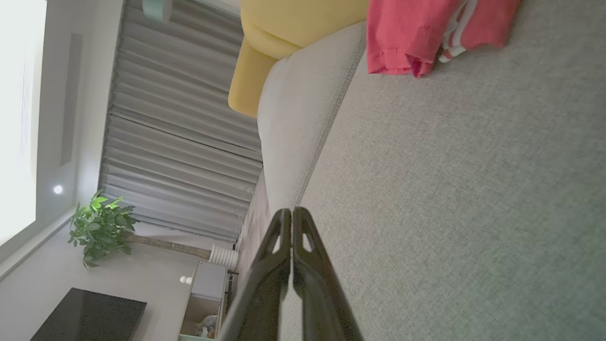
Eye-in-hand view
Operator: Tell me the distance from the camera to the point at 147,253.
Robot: 3.31 m
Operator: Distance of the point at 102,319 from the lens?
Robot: 2.28 m
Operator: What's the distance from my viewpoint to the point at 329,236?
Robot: 0.29 m
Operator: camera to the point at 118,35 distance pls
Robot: 3.16 m
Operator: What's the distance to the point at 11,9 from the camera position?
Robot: 2.07 m
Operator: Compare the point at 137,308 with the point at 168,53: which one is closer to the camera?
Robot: The point at 137,308
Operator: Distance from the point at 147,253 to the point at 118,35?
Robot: 2.57 m
